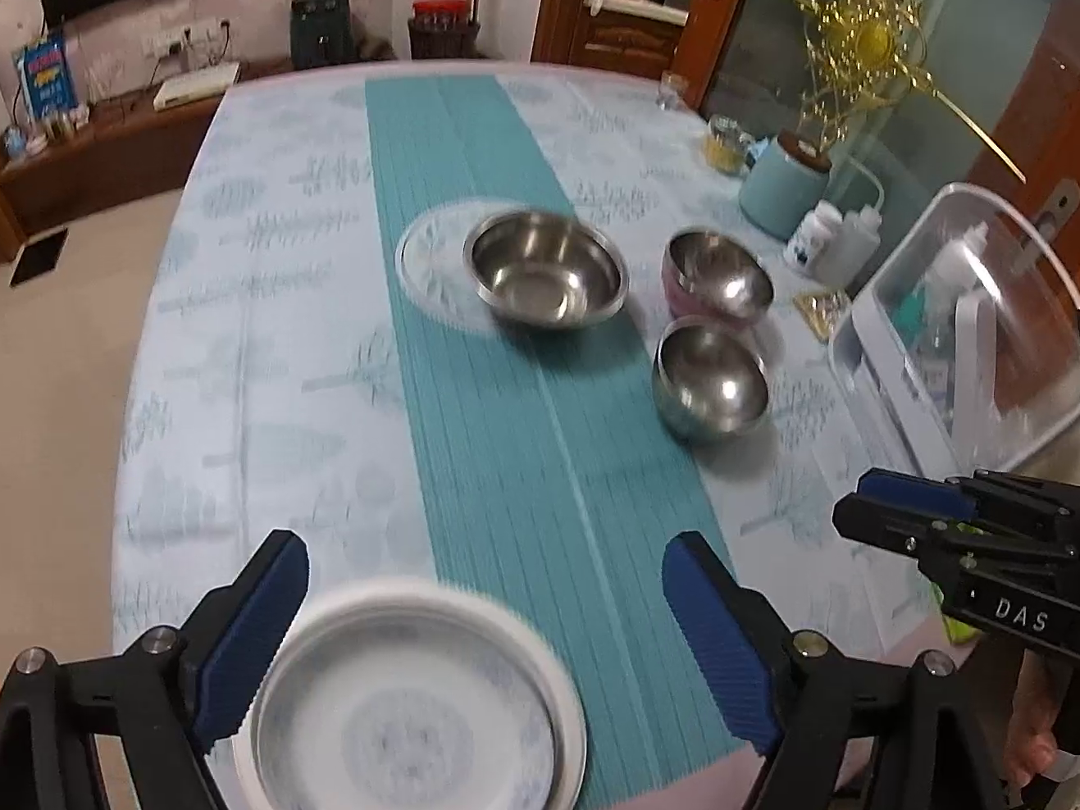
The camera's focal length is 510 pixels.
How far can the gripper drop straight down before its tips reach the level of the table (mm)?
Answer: 225
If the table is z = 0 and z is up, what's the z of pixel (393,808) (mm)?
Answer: 16
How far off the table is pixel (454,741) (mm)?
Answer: 15
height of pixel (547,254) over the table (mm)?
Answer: 18
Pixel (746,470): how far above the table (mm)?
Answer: 0
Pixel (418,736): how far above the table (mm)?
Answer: 15
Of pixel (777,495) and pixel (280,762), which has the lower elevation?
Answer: pixel (777,495)
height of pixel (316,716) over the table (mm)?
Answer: 19
